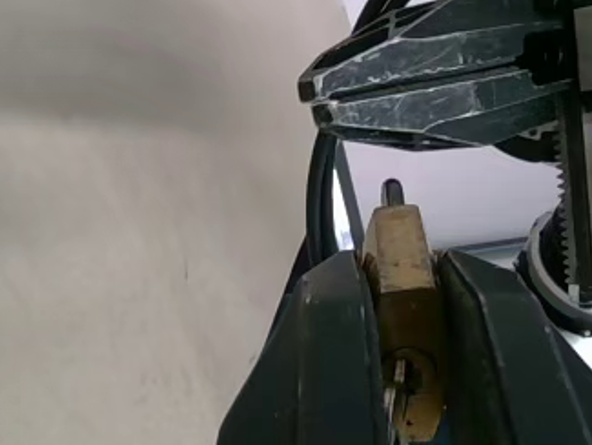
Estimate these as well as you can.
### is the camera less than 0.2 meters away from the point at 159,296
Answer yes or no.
No.

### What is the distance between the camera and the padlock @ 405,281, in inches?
3.6 inches.

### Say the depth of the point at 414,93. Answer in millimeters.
139 millimeters.

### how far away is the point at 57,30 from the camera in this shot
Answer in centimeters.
25.0 centimeters.

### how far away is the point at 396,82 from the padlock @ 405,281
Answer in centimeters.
5.6 centimeters.

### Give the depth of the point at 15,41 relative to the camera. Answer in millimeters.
230 millimeters.

